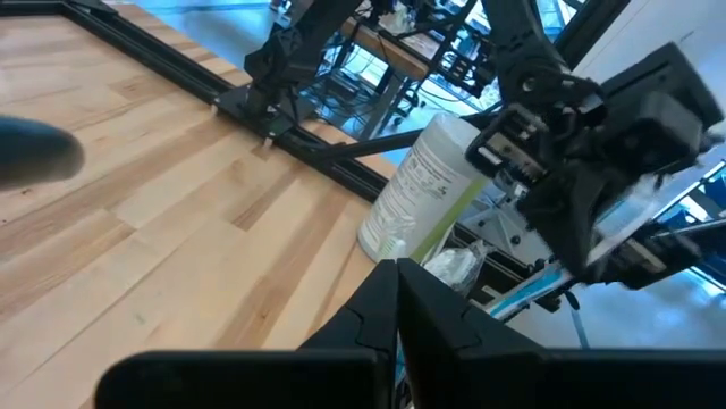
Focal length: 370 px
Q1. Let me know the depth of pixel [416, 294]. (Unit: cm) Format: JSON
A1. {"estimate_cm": 8.2}

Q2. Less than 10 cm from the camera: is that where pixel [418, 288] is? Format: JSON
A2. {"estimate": true}

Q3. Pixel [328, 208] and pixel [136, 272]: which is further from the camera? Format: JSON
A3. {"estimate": "pixel [328, 208]"}

